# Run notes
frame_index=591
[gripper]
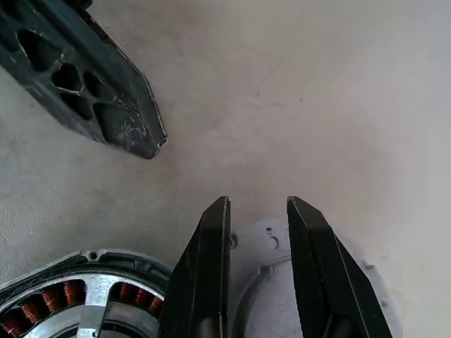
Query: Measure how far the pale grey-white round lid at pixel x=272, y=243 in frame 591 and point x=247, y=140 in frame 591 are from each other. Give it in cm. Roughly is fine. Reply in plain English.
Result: Approximately 8 cm.
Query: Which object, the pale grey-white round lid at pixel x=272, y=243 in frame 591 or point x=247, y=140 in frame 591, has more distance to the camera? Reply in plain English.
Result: Point x=247, y=140 in frame 591 is farther.
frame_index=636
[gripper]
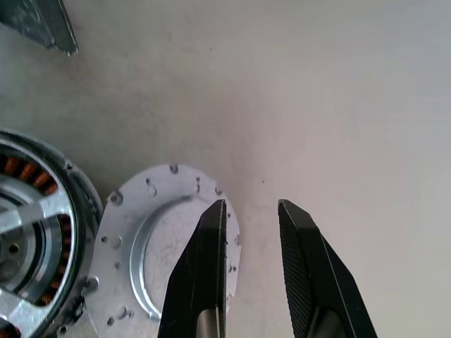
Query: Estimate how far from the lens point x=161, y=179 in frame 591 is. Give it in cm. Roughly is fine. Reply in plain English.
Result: I'd estimate 15 cm.
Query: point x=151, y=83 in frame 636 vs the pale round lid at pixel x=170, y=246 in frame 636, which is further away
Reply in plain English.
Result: Point x=151, y=83 in frame 636 lies farther out.
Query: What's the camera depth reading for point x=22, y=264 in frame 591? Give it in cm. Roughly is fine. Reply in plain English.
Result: I'd estimate 12 cm.
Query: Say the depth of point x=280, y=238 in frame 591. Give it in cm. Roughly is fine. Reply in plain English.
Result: I'd estimate 11 cm.
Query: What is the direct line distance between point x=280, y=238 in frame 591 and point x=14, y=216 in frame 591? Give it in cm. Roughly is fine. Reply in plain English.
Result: Just about 11 cm.
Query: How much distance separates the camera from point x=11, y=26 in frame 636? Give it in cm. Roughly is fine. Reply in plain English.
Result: Looks like 13 cm.
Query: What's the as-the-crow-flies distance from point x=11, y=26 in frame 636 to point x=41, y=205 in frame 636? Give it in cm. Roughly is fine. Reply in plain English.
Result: Roughly 9 cm in a straight line.
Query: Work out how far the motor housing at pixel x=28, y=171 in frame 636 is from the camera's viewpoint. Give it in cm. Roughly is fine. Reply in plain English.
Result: 11 cm, roughly.
